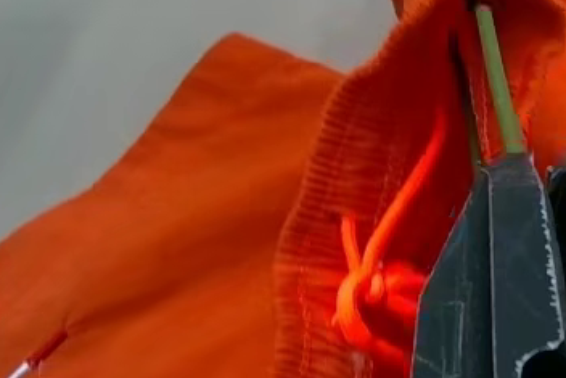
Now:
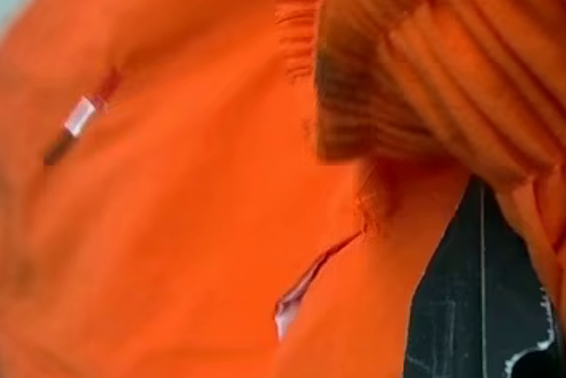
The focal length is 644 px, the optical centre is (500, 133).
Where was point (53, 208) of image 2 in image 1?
out of view
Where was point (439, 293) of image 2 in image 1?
on the gripper
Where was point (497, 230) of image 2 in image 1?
moved
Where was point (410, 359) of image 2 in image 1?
on the gripper
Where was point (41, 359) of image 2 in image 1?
out of view
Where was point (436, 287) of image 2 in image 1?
on the gripper
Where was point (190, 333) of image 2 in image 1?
out of view
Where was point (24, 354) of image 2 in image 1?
out of view
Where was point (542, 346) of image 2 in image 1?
on the gripper
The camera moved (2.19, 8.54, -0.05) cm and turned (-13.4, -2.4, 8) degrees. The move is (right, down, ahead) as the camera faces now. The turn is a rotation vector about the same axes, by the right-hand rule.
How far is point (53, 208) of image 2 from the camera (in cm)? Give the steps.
Match in image 1: out of view, so can't triangulate
Depth by eye ~ 16.3 cm
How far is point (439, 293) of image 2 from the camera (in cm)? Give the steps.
Match in image 1: it moves with the camera, so can't triangulate
Depth by eye ~ 6.3 cm
